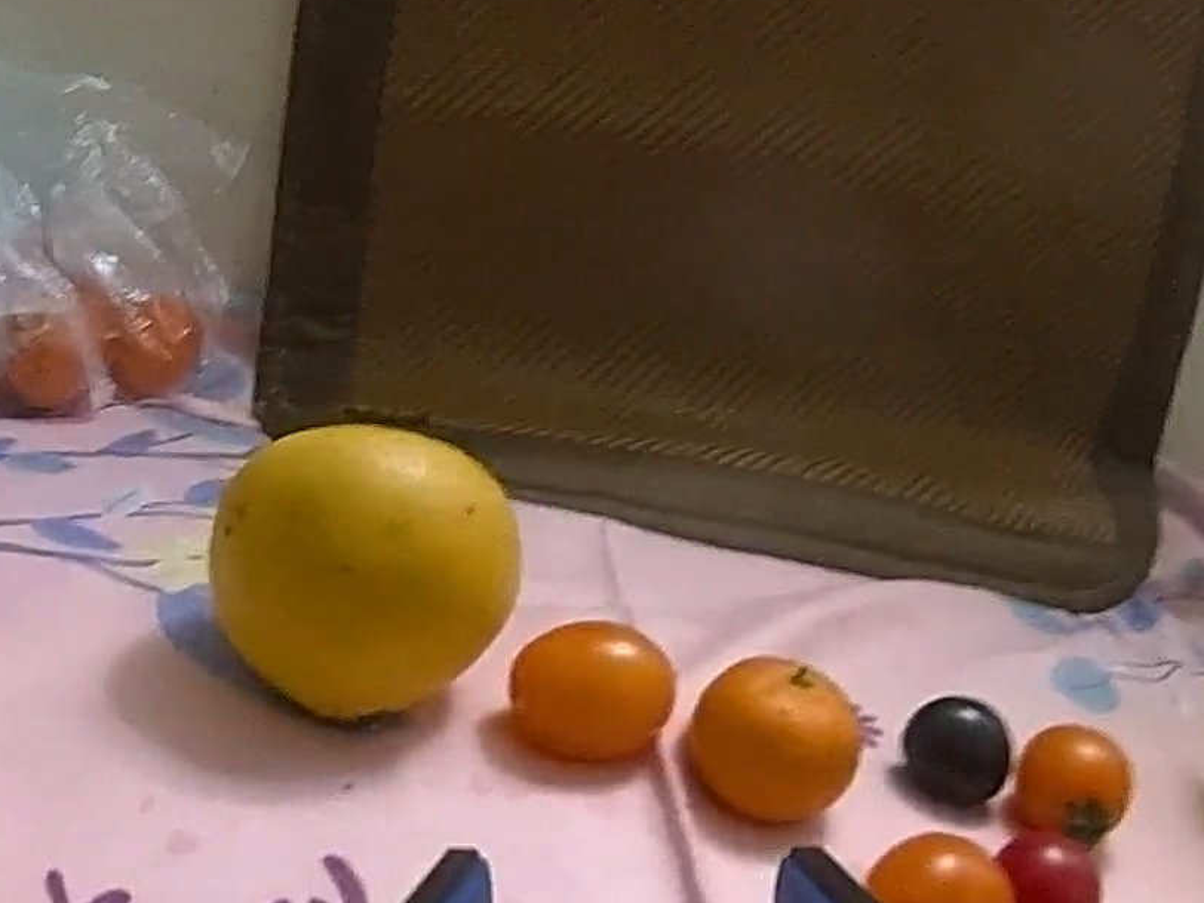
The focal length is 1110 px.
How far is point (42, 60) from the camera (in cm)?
34.4
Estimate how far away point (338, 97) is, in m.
0.370
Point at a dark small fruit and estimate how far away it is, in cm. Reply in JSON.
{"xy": [957, 746], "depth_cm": 25.9}
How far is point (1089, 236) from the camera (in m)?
0.426
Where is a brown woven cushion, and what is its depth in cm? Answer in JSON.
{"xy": [767, 63], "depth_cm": 37.7}
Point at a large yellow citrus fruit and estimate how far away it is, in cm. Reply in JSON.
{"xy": [364, 552], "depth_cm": 20.2}
